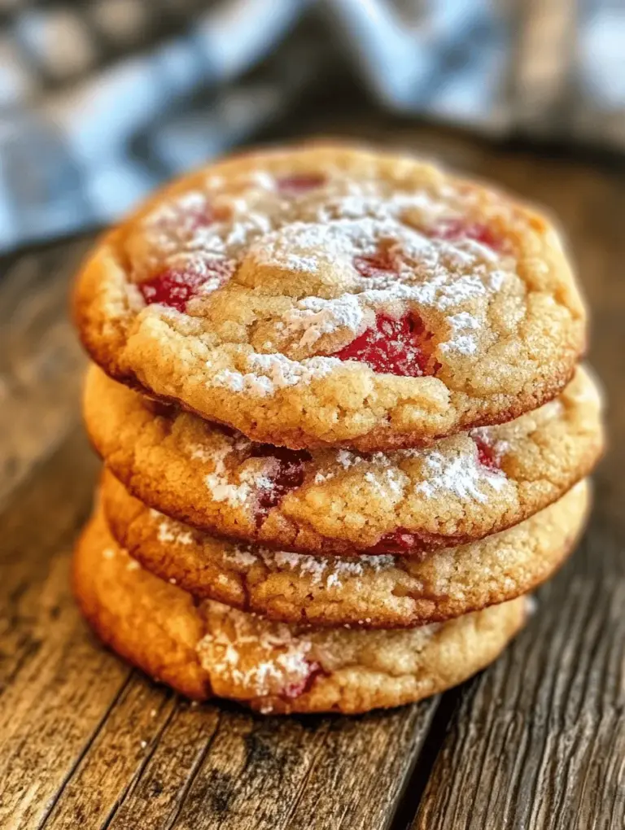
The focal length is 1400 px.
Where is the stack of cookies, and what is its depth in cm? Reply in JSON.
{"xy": [327, 427], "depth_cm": 20.3}
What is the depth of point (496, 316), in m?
0.217
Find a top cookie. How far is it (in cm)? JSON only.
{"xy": [336, 299], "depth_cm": 21.5}
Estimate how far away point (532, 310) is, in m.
0.220
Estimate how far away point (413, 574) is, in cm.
21.8
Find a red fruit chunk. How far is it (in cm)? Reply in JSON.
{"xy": [391, 346], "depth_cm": 21.3}
